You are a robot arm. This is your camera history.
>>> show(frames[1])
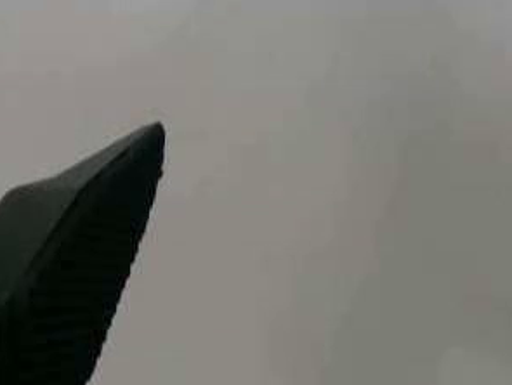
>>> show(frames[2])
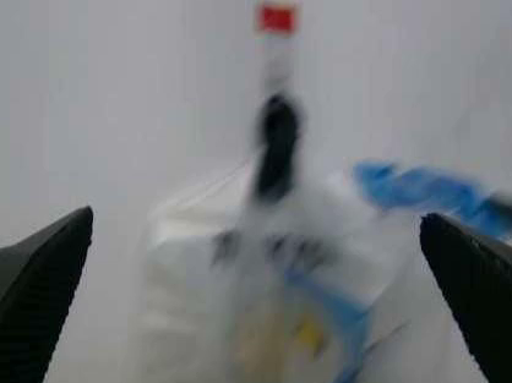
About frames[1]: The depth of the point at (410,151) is 45.9cm.
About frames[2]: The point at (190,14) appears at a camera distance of 42.1cm.
